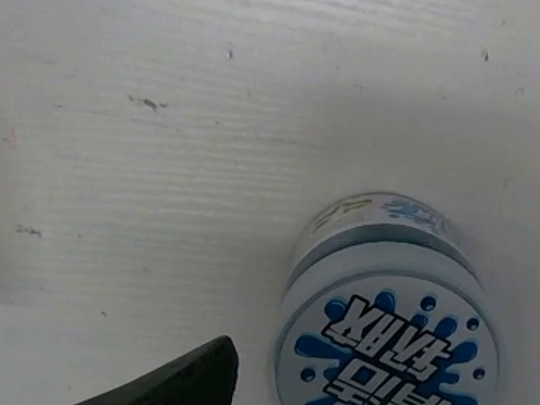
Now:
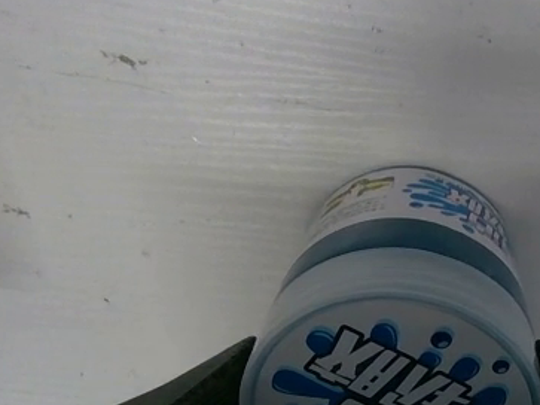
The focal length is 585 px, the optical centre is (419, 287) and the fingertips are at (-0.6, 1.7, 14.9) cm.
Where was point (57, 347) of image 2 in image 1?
[49, 361]
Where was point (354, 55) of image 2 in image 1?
[340, 106]
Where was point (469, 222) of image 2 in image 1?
[435, 229]
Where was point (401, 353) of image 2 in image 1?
[397, 316]
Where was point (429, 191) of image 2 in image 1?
[401, 208]
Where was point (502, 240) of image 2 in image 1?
[459, 245]
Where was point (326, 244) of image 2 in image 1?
[326, 245]
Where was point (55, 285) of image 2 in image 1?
[57, 300]
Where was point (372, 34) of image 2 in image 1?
[355, 90]
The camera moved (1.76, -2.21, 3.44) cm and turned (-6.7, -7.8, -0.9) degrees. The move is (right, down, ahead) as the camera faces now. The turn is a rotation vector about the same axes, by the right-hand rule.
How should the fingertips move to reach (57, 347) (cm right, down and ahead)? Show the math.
Match in image 1: (49, 361)
Lens distortion: small
Without the rotation = (49, 361) rotated by (6.7, 7.8, 0.9) degrees = (154, 285)
Disparity in x = 154 - 57 = 97 px
Pixels from centre = 154 - 419 = -265 px
Depth = (focal length * move right - pixels from centre * move ahead) / disparity = (585 * 1.76 - (-265) * 3.44) / 97 = (1029.6 - (-911.6)) / 97 = 1941.2 / 97 = 20.0 cm
Right of the camera: about -12.6 cm
Down from the camera: about 2.1 cm
From the fingertips = (right, down, depth) - fingertips = (-12.6, 2.1, 20.0) - (-0.6, 1.7, 14.9) = (-12.0, 0.4, 5.1) cm
Between the fingers? no
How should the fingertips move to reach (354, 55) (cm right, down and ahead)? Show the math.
Match in image 1: (340, 106)
Lens distortion: small
Without the rotation = (340, 106) rotated by (6.7, 7.8, 0.9) degrees = (422, 29)
Disparity in x = 422 - 354 = 68 px
Pixels from centre = 422 - 419 = 3 px
Depth = (focal length * move right - pixels from centre * move ahead) / disparity = (585 * 1.76 - 3 * 3.44) / 68 = (1029.6 - 10.32) / 68 = 1019.28 / 68 = 15.0 cm
Right of the camera = (x - centre x) * depth / focal length = (354 - 419) * 15.0 / 585 = -1.7 cm
Down from the camera = (y - centre y) * depth / focal length = (55 - 287) * 15.0 / 585 = -5.9 cm
From the fingertips = (right, down, depth) - fingertips = (-1.7, -5.9, 15.0) - (-0.6, 1.7, 14.9) = (-1.1, -7.6, 0.1) cm
Between the fingers? no
